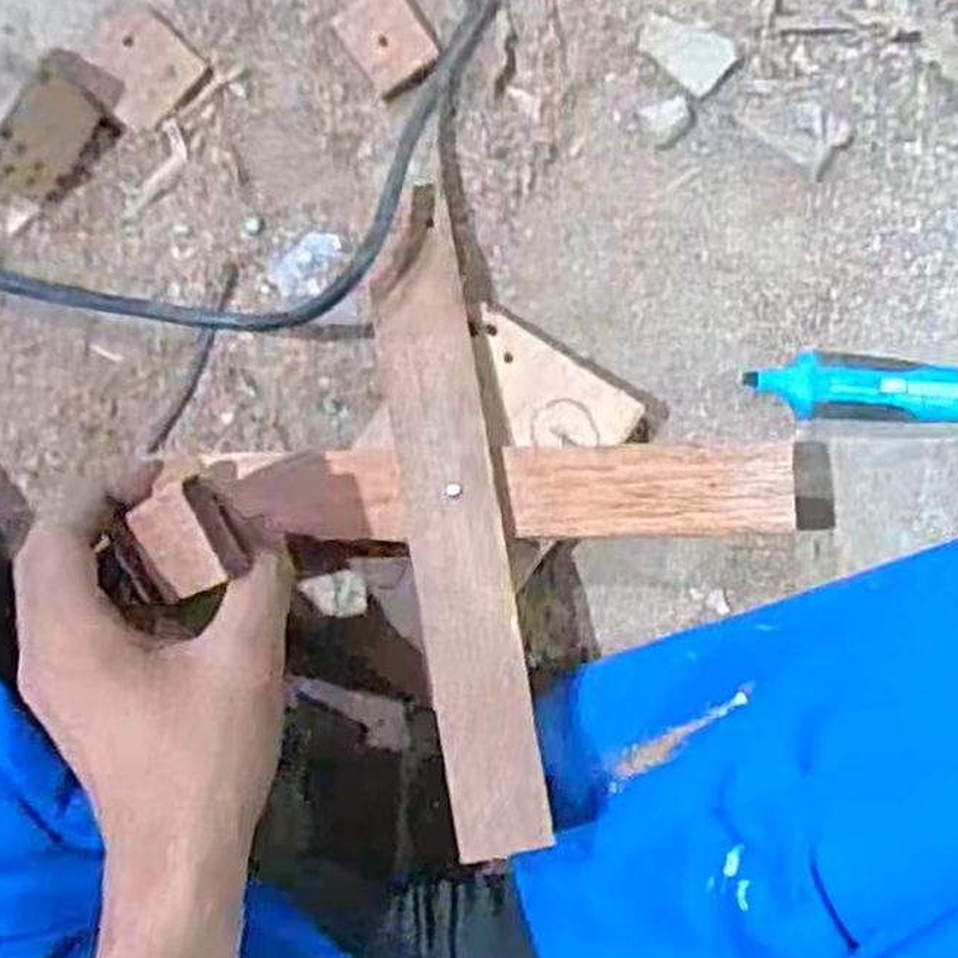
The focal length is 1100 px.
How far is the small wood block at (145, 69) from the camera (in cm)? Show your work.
Edges: (98, 27), (180, 109)
Physical size ≈ 4.5 cm
Size in the image = sqrt((180 - 98)^2 + (109 - 27)^2) = 116 px
Distance = focal length * physical size / size in the image = 1100 * 4.5 / 116 = 42.7 cm
